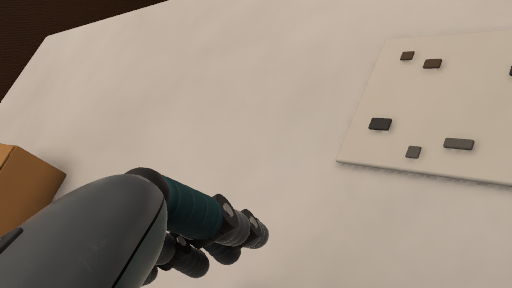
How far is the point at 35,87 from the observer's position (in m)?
0.944

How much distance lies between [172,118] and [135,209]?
0.460 meters

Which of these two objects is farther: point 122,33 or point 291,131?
point 122,33

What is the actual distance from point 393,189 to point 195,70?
0.344m

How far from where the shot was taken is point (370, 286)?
308 mm

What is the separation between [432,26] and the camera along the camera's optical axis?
400 millimetres

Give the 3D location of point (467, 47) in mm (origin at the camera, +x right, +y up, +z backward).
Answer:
(167, 76, -360)

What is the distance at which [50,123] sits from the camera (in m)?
0.792

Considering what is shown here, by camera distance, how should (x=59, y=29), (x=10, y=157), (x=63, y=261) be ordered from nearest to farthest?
(x=63, y=261) → (x=10, y=157) → (x=59, y=29)

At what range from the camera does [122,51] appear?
2.549 ft

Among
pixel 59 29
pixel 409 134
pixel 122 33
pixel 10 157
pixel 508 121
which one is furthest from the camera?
pixel 59 29

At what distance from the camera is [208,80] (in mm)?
567

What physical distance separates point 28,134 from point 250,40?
1.626 feet

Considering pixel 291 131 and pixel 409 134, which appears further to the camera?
pixel 291 131

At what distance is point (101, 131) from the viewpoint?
2.174 feet

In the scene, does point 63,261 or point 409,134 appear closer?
point 63,261

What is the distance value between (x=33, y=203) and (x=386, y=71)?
49.1 cm

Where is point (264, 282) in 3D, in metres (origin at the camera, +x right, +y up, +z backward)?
(0.007, -0.109, -0.359)

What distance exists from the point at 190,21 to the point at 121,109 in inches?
6.57

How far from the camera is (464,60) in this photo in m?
0.355

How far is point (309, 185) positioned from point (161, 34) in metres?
0.441

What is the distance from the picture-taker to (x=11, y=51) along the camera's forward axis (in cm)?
217.3

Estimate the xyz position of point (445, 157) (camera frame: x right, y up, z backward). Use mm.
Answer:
(133, -9, -321)
